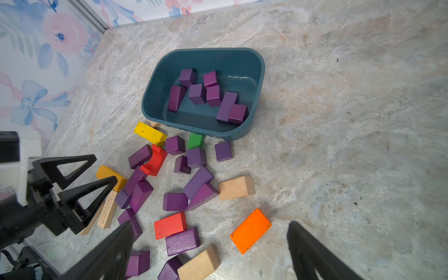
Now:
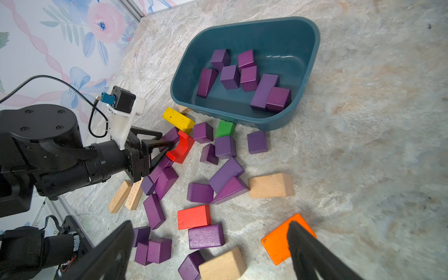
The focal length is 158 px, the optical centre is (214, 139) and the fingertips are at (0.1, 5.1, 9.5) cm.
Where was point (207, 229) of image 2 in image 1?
[183, 234]
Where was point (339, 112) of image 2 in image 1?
[284, 123]
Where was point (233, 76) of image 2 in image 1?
[200, 94]
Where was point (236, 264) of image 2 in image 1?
[210, 260]
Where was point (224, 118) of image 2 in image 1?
[194, 132]
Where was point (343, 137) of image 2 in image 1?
[287, 143]
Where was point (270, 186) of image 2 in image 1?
[236, 188]
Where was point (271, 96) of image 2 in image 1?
[232, 112]
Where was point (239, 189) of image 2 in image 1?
[210, 194]
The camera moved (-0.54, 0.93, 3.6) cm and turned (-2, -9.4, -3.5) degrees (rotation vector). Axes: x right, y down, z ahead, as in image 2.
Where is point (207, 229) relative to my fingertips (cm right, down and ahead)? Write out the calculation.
In image 1: (183, 234)
Lens distortion: small
Without the rotation = (183, 234) rotated by (2, 9.4, 3.5) degrees = (204, 224)
Parallax in y = 224 - 229 = -5 px, too small to triangulate
Estimated depth ≈ 26.6 cm
Right of the camera ≈ -1.1 cm
Down from the camera ≈ 14.1 cm
From the fingertips = (right, down, depth) - fingertips = (-1.1, 14.1, 26.6) - (0.1, 5.1, 9.5) = (-1.2, 9.0, 17.1) cm
Would closing now pinch that exact spot? no
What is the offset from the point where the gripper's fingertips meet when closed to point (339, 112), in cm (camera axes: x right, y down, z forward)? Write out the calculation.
In image 1: (284, 123)
Lens distortion: small
Without the rotation = (284, 123) rotated by (2, 9.4, 3.5) degrees = (319, 121)
Parallax in x = 319 - 339 = -20 px
Pixels from centre = 319 - 214 = 105 px
Depth = (focal length × move right - pixels from centre × move ahead) / parallax = (158 × (-0.54) - 105 × 3.6) / (-20) = (-85.32 - 378) / (-20) = -463.32 / (-20) = 23.2 cm
Right of the camera ≈ 18.6 cm
Down from the camera ≈ -3.8 cm
From the fingertips = (right, down, depth) - fingertips = (18.6, -3.8, 23.2) - (0.1, 5.1, 9.5) = (18.5, -8.9, 13.7) cm
Would closing now pinch that exact spot? no
